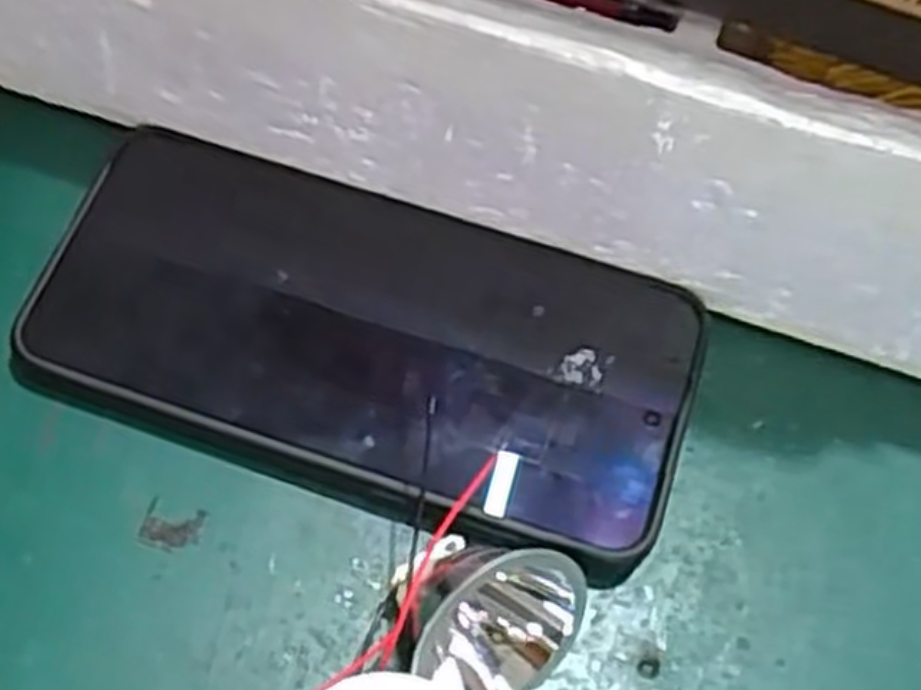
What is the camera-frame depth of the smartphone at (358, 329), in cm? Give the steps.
Opposite edges: (58, 245), (680, 453)
True span across the view ~ 16.9 cm
Apparent span = sqrt((680 - 58)**2 + (453 - 245)**2) = 656 px
Focal length ~ 1120 px
Depth = focal length * true span / apparent span = 1120 * 16.9 / 656 = 28.9 cm
